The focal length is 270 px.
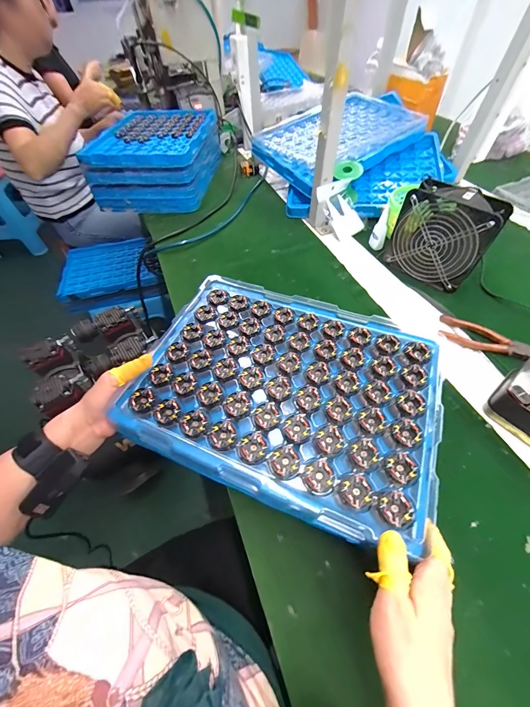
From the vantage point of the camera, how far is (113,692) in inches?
6.57

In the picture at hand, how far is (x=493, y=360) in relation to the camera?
43.2 cm

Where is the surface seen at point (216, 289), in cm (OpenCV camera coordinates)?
(-8.0, -10.7, 45.5)

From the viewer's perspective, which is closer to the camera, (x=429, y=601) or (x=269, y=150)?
(x=429, y=601)

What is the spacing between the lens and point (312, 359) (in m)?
0.371

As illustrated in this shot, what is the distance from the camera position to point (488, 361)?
0.432 m

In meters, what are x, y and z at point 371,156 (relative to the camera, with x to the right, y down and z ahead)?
(0.257, -0.476, 0.663)

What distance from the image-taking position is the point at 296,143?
694 mm

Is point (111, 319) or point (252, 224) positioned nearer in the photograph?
point (252, 224)

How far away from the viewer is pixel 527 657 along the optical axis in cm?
25.3

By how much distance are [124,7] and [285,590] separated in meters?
1.501

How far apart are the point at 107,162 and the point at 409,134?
72.5cm

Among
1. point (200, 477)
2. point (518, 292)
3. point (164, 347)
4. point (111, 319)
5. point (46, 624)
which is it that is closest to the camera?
point (46, 624)

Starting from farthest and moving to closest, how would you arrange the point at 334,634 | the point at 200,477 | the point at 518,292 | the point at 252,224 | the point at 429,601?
the point at 200,477 > the point at 252,224 > the point at 518,292 > the point at 334,634 > the point at 429,601

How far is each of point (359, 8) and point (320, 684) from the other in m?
1.445

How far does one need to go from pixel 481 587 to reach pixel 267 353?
0.339m

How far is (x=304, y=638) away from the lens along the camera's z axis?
0.870 ft

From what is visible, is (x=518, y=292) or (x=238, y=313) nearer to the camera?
(x=238, y=313)

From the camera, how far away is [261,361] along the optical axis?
37.0 cm

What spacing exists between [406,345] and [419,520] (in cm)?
20.9

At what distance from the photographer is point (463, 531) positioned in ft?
1.016

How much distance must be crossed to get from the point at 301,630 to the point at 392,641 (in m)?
0.110

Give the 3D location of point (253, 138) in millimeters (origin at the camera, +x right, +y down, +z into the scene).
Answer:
(-30, -578, 737)
